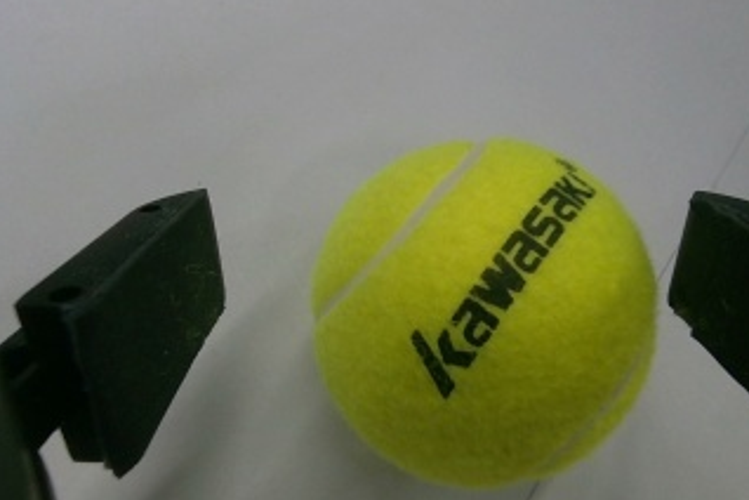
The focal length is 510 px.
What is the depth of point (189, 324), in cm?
8.1
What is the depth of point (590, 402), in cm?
7.3
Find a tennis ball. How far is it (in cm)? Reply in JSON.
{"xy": [481, 300], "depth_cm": 6.9}
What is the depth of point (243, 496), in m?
0.11
